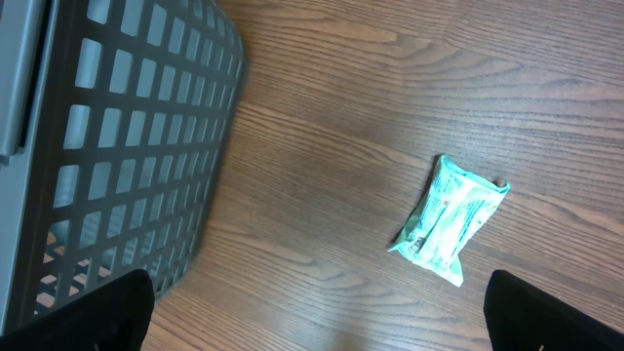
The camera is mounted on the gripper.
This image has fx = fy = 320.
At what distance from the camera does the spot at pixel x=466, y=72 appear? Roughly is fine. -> about 0.34 m
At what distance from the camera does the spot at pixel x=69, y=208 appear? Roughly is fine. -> about 0.19 m
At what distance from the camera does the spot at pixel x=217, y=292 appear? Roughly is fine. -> about 0.44 m
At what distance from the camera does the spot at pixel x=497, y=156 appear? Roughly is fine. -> about 0.34 m
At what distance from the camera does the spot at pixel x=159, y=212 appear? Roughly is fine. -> about 0.30 m
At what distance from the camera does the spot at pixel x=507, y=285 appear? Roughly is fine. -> about 0.08 m
